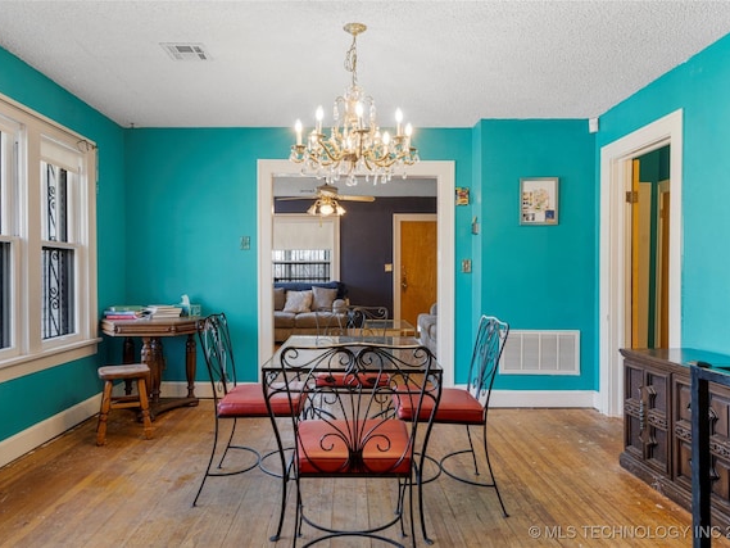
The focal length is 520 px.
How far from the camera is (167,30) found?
2.80 meters

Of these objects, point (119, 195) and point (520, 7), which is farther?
point (119, 195)

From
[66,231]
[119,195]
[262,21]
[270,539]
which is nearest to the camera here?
[270,539]

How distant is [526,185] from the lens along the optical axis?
4510mm

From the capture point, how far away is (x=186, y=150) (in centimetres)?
471

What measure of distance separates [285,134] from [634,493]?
376cm

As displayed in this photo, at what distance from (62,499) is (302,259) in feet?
22.6

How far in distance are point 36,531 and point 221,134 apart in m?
3.42

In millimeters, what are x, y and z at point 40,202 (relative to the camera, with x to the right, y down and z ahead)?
(-2168, -480, 3450)

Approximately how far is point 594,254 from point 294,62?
2.95 m

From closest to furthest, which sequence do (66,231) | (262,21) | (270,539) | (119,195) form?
1. (270,539)
2. (262,21)
3. (66,231)
4. (119,195)

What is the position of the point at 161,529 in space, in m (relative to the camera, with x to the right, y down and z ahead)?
(-0.91, 1.14, 2.32)

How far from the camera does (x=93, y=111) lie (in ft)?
13.5

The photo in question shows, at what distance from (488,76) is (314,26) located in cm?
131

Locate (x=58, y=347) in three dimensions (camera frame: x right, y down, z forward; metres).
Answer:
(-2.16, 0.51, 3.63)

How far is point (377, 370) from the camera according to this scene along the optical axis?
7.78 ft

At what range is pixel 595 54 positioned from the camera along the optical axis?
3158mm

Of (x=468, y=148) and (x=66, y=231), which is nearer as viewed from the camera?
(x=66, y=231)

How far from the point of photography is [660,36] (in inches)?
115

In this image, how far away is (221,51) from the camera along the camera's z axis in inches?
121

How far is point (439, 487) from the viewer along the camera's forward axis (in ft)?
9.32

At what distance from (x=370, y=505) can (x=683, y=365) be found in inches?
66.4
